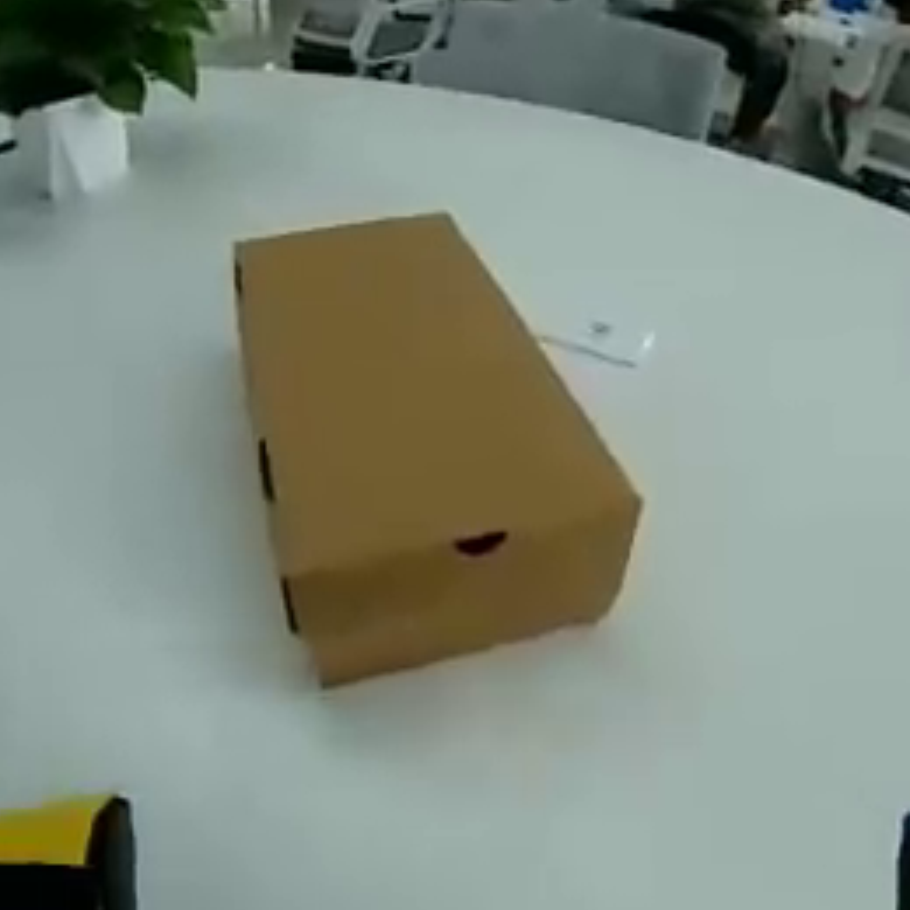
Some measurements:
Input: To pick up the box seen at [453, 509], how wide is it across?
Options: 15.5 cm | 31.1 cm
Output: 15.5 cm
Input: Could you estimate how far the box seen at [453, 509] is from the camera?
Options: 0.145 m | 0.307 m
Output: 0.307 m
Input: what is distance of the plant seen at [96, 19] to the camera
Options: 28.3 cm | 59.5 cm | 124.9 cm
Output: 59.5 cm
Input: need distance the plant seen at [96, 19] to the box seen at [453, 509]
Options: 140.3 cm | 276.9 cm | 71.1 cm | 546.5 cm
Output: 71.1 cm
